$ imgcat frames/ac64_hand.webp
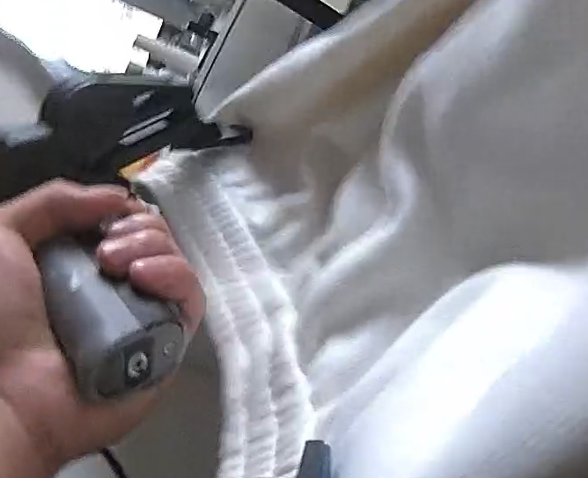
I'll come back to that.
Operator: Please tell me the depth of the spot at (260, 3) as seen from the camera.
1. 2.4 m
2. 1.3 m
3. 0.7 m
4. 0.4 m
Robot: 2
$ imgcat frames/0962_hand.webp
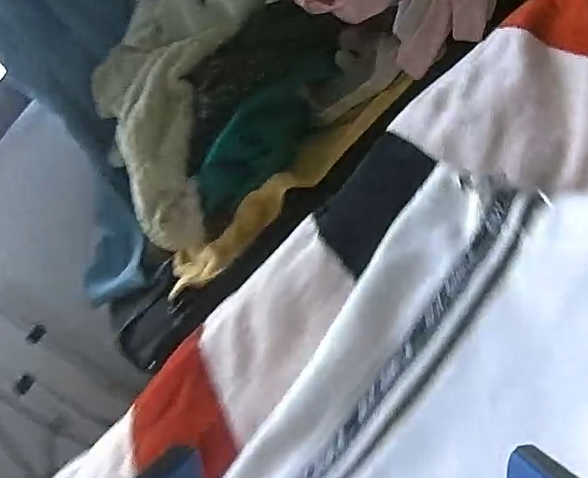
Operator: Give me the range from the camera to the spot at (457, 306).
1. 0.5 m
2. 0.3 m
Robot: 2
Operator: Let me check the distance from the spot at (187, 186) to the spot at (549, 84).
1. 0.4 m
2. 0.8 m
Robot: 2
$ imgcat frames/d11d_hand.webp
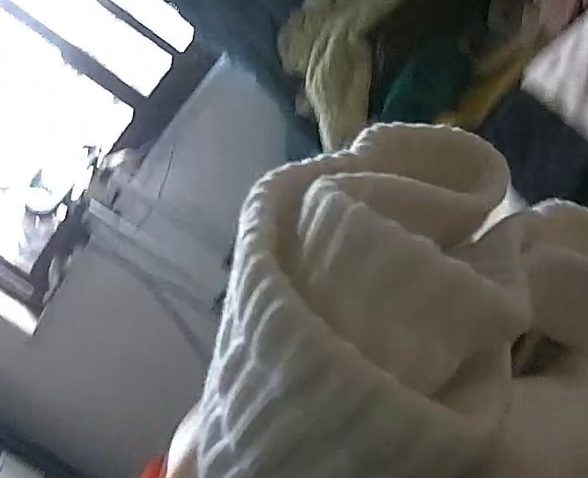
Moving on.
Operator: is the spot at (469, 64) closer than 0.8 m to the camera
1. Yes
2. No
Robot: 2
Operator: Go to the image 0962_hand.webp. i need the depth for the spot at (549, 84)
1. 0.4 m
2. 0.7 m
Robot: 1
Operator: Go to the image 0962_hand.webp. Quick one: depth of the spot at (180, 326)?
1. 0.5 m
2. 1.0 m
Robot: 2
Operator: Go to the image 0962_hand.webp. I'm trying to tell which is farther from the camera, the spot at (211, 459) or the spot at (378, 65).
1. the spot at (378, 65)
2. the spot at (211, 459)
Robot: 1
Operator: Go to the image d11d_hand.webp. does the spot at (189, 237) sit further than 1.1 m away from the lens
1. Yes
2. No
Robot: 1
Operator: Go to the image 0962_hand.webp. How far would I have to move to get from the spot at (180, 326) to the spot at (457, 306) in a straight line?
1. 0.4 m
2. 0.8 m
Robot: 2
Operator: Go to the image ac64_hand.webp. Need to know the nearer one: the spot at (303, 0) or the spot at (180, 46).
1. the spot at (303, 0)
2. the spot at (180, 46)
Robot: 1
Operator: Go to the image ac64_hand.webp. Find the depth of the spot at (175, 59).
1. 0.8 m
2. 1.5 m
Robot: 2
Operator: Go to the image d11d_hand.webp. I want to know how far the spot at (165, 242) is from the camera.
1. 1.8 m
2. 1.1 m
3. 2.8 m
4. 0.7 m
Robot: 1
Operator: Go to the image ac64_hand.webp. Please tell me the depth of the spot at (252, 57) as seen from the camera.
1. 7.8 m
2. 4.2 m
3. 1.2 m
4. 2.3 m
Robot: 3
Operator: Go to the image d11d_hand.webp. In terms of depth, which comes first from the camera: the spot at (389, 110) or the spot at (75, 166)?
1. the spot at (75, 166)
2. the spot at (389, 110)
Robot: 2
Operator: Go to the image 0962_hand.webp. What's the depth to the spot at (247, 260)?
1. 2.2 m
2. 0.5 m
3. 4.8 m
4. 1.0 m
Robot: 4
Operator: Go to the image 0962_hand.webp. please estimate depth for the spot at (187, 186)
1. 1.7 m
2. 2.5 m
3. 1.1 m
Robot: 3
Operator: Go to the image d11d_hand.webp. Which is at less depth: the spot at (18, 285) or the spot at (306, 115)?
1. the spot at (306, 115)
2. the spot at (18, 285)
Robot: 1
